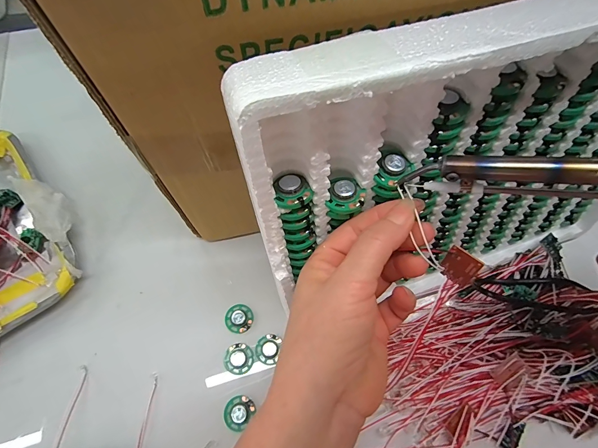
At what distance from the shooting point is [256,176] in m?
0.16

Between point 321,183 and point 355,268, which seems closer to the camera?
point 355,268

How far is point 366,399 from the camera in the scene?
6.49 inches

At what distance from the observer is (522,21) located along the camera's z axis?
154 mm

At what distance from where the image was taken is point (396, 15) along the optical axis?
168 millimetres

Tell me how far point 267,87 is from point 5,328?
345mm

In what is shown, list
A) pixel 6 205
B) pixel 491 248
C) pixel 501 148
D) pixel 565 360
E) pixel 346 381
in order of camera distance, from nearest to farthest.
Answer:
pixel 346 381
pixel 501 148
pixel 565 360
pixel 491 248
pixel 6 205

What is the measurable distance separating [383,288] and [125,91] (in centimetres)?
20.0

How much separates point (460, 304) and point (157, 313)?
0.31 meters

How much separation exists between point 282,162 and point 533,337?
284mm

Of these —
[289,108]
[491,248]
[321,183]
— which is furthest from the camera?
[491,248]

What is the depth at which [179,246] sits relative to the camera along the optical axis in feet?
1.20

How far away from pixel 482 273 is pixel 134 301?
36.3 cm

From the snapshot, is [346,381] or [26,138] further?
[26,138]

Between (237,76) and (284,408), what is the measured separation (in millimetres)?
156

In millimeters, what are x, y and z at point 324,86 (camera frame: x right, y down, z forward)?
(10, -57, 132)

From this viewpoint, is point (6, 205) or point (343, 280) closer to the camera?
point (343, 280)

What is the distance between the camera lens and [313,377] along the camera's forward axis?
153mm

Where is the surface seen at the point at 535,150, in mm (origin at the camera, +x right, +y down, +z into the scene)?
(173, -54, 235)

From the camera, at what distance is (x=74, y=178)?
1.285ft

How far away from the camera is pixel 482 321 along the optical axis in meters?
0.31

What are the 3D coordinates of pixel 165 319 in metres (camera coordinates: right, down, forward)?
(-0.138, 0.099, 0.333)

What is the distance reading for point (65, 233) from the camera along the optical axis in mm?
336
